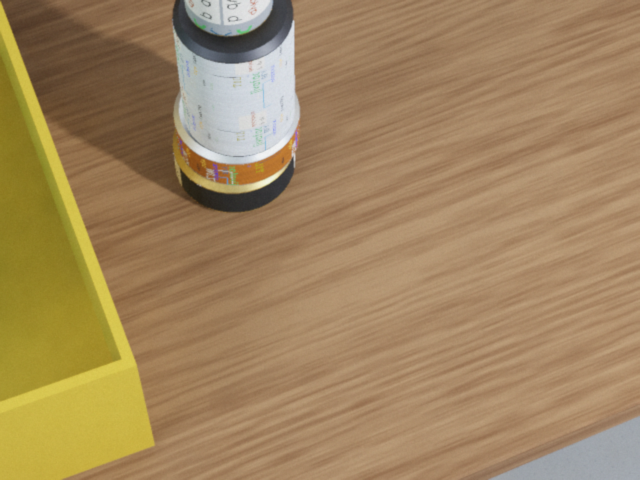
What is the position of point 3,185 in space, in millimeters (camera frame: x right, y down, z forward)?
(-223, -38, 1046)

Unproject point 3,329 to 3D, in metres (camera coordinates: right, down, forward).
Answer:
(-0.211, 0.060, 0.990)

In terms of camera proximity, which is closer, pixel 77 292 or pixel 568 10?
pixel 77 292

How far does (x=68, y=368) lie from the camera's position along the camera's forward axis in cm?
97.6

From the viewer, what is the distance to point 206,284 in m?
1.012

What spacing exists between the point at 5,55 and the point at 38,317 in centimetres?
18.3

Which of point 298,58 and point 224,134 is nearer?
point 224,134

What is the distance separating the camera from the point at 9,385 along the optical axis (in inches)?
38.17

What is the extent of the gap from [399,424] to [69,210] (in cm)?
25.3

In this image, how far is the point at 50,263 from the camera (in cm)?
101.5

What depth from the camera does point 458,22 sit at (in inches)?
44.37

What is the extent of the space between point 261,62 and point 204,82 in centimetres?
4.1

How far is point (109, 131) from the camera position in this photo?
1.074 meters

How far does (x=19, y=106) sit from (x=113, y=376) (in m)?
0.306

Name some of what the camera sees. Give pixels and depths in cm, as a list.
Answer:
- can [237,82]: 90.4 cm

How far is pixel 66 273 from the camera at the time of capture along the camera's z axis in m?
1.011

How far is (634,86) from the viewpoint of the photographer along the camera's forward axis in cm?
109.9

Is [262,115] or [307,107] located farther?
[307,107]
